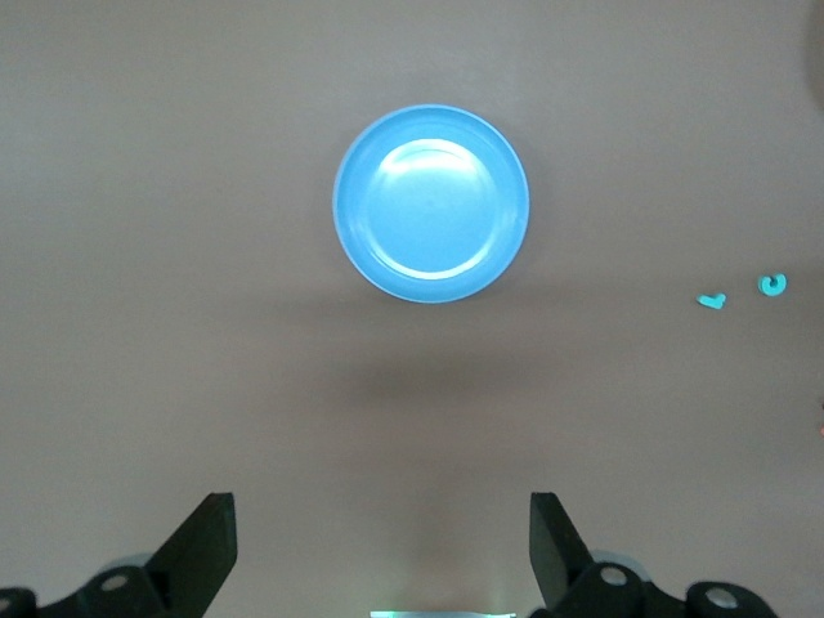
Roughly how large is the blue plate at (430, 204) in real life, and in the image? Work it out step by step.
Actual span ≈ 19.7 cm
Edges: (431, 104), (431, 303)
Span in pixels = 303 - 104 = 199 px
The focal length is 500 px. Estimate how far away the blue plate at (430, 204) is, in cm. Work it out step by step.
Depth = focal length · actual span / span in pixels = 500 · 19.7 / 199 = 49.5 cm
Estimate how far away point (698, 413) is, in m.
0.568
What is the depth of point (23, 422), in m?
0.609
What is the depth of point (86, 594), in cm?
10.0
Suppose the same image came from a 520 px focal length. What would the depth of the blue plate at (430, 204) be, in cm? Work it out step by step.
Depth = focal length · actual span / span in pixels = 520 · 19.7 / 199 = 51.5 cm
